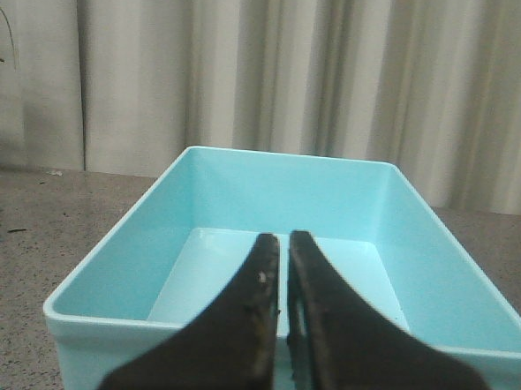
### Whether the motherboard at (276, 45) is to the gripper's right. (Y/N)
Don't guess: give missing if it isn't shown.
missing

### Align with the blue box at (291, 196): left or right? Don't guess: give missing if it isn't shown.
Right.

